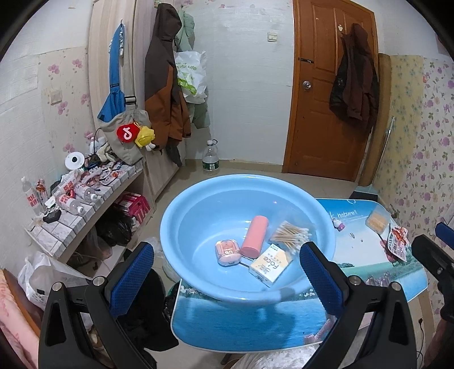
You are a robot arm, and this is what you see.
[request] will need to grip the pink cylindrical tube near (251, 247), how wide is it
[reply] around 3.4 centimetres
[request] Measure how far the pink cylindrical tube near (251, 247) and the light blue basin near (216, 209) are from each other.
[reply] around 10.8 centimetres
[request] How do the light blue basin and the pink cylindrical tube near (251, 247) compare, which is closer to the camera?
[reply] the pink cylindrical tube
